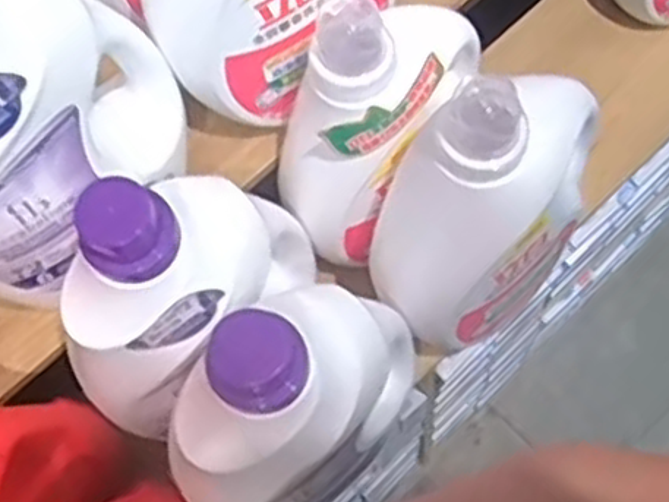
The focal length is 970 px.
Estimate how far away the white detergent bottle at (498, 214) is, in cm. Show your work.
Edges: (569, 78), (417, 342)
True size ~ 23.1 cm
Size in pixels = sqrt((569 - 417)**2 + (342 - 78)**2) = 305 px
Depth = focal length * true size / size in pixels = 970 * 23.1 / 305 = 73.5 cm
